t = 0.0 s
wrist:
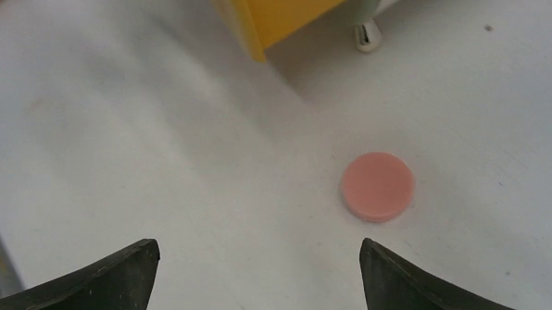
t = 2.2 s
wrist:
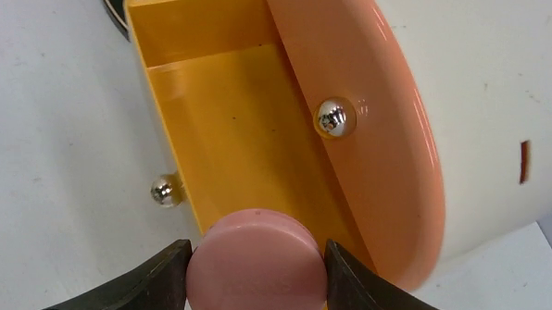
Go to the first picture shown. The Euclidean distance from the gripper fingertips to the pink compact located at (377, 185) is 0.17 metres.
